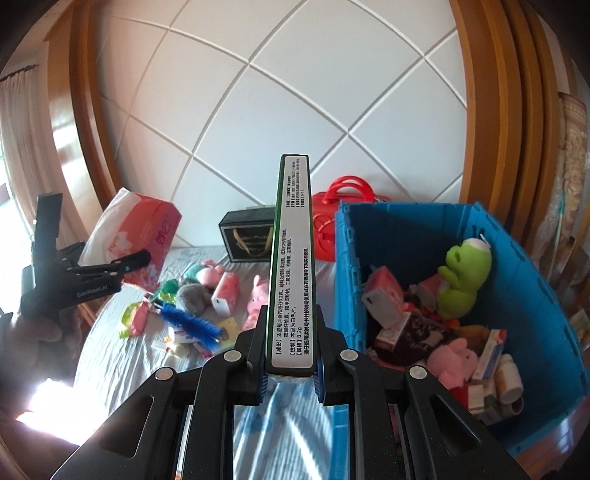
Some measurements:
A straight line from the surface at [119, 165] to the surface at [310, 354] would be 125.6 cm long.
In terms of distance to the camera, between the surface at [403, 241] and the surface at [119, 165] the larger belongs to the surface at [119, 165].
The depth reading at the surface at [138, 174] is 87.2 cm.
